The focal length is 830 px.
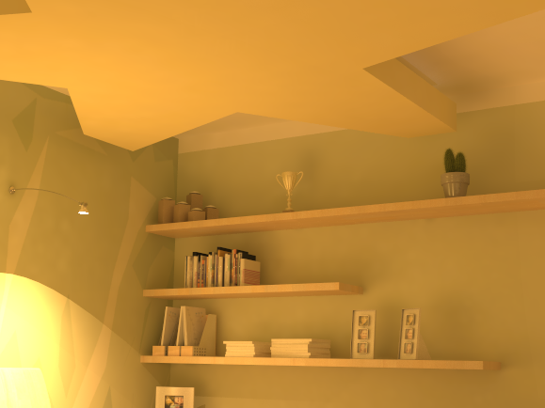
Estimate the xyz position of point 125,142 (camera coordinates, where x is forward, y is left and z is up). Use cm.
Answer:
(468, 82, 34)

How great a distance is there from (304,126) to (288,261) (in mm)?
820

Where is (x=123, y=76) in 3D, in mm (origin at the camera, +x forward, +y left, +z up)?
(3615, 643, 550)

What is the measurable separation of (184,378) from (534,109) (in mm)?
2589

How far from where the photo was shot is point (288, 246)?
4942 millimetres

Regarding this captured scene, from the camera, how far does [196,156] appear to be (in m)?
5.42

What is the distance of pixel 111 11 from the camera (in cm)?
296

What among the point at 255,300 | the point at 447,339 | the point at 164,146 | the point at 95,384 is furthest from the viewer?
the point at 164,146

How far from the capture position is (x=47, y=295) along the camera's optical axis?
4.39m

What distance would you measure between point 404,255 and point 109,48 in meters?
2.06

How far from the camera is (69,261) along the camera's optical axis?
14.9 feet

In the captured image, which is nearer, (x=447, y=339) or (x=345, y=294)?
(x=447, y=339)

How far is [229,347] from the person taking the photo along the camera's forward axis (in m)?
4.69

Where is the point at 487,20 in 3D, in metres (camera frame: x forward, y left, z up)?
(3.00, -0.76, 0.65)

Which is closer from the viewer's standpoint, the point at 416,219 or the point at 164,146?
the point at 416,219

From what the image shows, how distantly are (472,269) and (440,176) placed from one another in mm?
515

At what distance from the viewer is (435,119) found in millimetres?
4173

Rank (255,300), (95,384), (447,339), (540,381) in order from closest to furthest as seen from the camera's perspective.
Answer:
(540,381) → (447,339) → (95,384) → (255,300)

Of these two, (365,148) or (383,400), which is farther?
(365,148)

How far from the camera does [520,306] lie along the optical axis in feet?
13.8

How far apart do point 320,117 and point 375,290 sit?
106cm

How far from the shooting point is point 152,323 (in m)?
5.11

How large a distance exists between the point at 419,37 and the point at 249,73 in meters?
0.76
